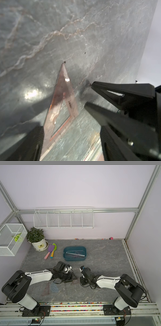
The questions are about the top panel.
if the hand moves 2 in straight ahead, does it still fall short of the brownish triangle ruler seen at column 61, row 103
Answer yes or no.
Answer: no
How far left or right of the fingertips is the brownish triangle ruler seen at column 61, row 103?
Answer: 0.4 in to the left
